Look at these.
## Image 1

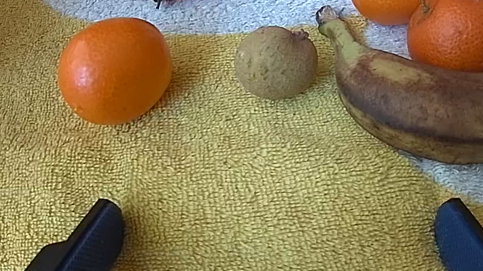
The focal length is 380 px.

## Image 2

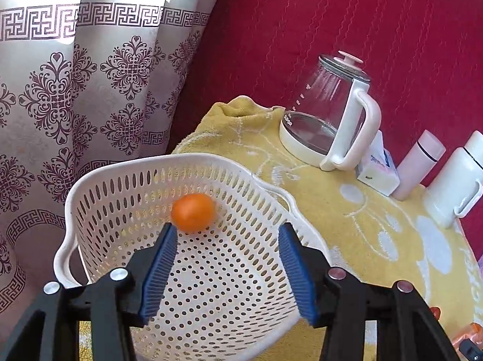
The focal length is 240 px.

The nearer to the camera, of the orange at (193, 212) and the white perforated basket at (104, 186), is the white perforated basket.
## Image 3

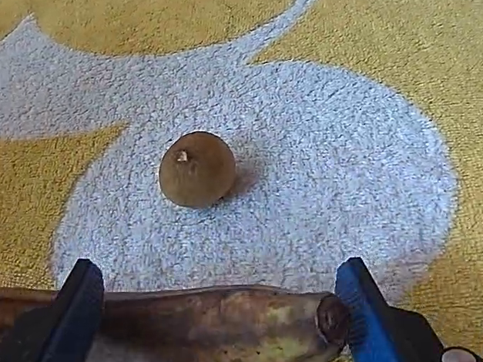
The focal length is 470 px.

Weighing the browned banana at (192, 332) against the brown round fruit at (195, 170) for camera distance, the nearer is the browned banana.
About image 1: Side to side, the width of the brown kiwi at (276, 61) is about 29 millimetres.
